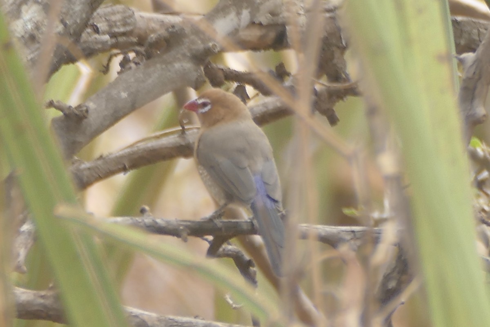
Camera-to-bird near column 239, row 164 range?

559 millimeters

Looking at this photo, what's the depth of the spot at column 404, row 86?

257 millimeters

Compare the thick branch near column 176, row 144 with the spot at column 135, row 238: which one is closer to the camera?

the spot at column 135, row 238

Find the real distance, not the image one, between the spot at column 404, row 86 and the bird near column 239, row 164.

306 millimeters

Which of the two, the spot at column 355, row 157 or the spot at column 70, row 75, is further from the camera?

the spot at column 70, row 75

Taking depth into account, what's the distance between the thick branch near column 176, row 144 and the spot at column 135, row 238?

255 millimeters

